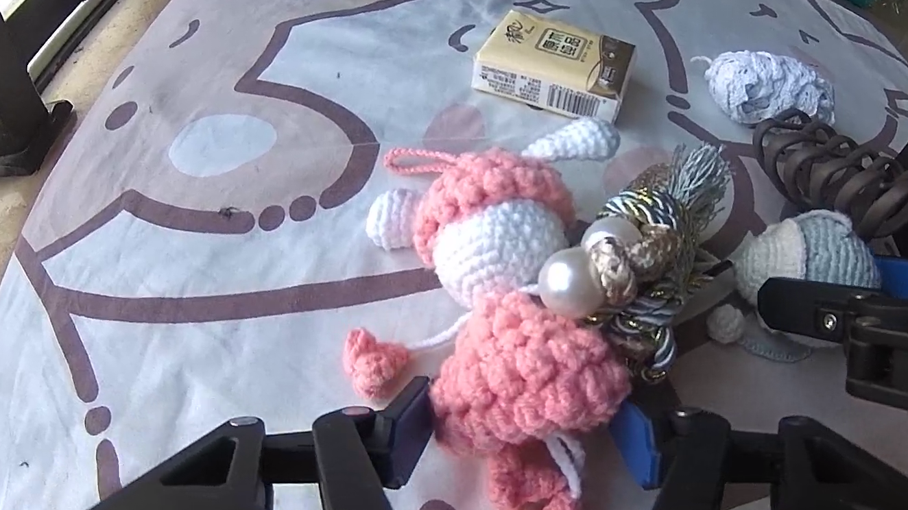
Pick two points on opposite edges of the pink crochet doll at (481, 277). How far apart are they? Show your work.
Real size ≈ 11.0 cm
Edge pixels: (476, 153), (492, 501)
Size in the image = sqrt((492 - 476)^2 + (501 - 153)^2) = 348 px
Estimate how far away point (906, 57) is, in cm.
83.9
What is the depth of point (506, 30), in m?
0.24
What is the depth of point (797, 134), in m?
0.21
